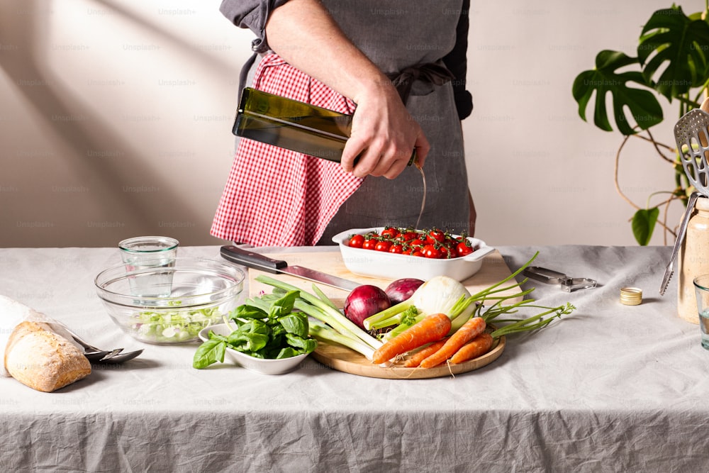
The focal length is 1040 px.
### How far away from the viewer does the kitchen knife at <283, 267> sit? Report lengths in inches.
76 inches.

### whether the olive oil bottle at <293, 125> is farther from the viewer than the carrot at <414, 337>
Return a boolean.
True

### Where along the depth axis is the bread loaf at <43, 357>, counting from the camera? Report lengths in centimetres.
143 centimetres.

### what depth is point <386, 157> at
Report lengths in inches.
71 inches.

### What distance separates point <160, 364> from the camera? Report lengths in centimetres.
152 centimetres.

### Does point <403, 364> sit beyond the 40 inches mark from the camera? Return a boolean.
True

